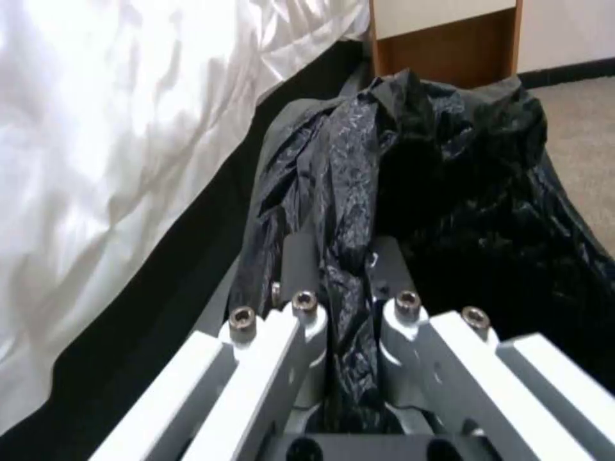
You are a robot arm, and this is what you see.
<question>Give me the direct distance from the spot at (x=470, y=379) to the spot at (x=159, y=134). (in centimetres)</question>
<answer>roughly 29.1 cm</answer>
<question>Which is the closer of the two, the spot at (x=166, y=327) or the spot at (x=159, y=134)?</question>
<answer>the spot at (x=159, y=134)</answer>
<question>Say how far the spot at (x=309, y=359) is from the spot at (x=169, y=150). (in centimetres)</question>
<answer>roughly 25.9 cm</answer>
